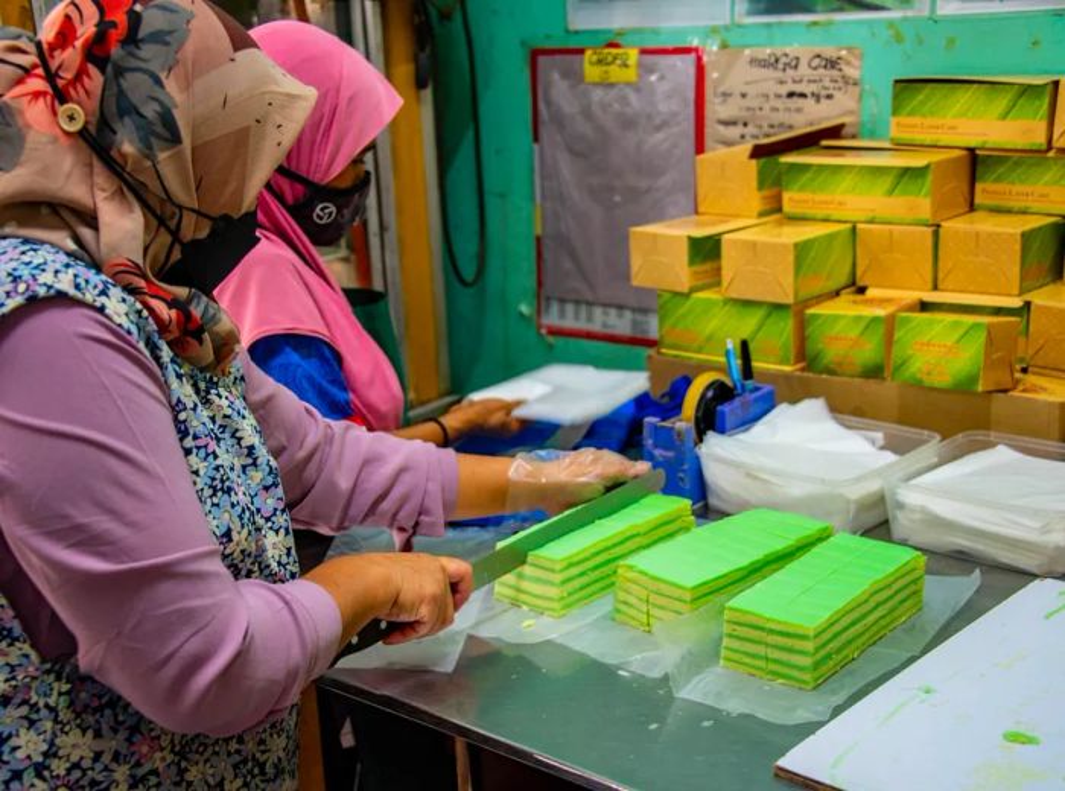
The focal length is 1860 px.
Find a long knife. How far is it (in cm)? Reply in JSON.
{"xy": [533, 543], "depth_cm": 187.0}
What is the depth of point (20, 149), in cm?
141.9
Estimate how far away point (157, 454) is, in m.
1.412
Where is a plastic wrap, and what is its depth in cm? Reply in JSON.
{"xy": [790, 698], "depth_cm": 167.8}
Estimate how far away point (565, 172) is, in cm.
288.6
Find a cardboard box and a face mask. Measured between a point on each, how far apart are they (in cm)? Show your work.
Cardboard box: at (877, 184), depth ≈ 224.4 cm
Face mask: at (327, 207), depth ≈ 211.1 cm
Offset across the image ≈ 65.1 cm
Depth offset = 224.4 - 211.1 = 13.3 cm
Straight-line distance = √(offset across the image² + depth offset²) = √(65.1² + 13.3²) = 66.4 cm
